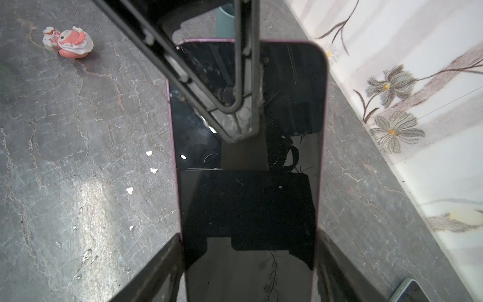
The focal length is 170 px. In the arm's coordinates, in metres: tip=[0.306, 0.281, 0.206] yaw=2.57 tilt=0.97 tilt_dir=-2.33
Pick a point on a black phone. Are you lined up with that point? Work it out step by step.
Black phone: at (249, 185)
Going straight down, the gripper lands at: (245, 242)
Offset right in the picture ~ -0.004 m
Offset up in the picture ~ 0.025 m
Picture right, in the arm's axes = (cos(yaw), sin(yaw)) = (cos(2.57), sin(2.57)) = (-0.841, 0.541)
Picture up, in the arm's axes = (-sin(yaw), cos(yaw)) = (-0.541, -0.841)
Move = offset right * picture right + offset up * picture up = -0.004 * (-0.841, 0.541) + 0.025 * (-0.541, -0.841) = (-0.010, -0.023) m
Goal = tip + move = (0.306, 0.281) + (-0.010, -0.023) = (0.296, 0.258) m
Distance to move = sqrt((-0.010)**2 + (-0.023)**2) = 0.025 m
Lined up (within 0.02 m)? 0.025 >= 0.02, so no
